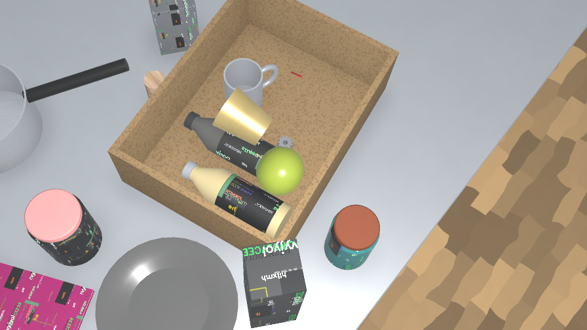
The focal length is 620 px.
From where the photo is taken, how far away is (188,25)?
109.5cm

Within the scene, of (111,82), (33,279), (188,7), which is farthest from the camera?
(111,82)

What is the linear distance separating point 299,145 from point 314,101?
9.5cm

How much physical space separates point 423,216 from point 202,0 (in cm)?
59.0

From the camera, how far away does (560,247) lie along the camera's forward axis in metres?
1.95

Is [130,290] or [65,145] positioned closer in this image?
[130,290]

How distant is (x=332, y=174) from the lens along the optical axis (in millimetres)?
1057

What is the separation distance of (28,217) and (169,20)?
1.342 feet

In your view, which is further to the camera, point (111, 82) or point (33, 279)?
point (111, 82)

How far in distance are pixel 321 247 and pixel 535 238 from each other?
46.65 inches

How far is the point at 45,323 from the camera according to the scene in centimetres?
93.6

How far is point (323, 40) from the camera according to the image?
3.643ft

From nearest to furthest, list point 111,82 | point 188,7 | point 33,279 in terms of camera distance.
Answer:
point 33,279, point 188,7, point 111,82

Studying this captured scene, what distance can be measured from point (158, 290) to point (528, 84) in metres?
0.77

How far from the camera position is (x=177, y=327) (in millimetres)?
952

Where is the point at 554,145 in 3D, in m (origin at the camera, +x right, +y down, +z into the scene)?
(0.882, -0.068, 2.102)

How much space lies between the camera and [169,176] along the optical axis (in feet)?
3.46

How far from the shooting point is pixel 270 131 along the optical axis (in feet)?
3.61

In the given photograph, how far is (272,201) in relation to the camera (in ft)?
3.22

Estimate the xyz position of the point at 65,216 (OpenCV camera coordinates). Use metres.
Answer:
(-0.322, 0.073, 0.877)

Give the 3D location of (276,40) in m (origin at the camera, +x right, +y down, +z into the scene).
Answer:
(-0.032, -0.235, 1.179)

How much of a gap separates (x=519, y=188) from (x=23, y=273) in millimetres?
1574
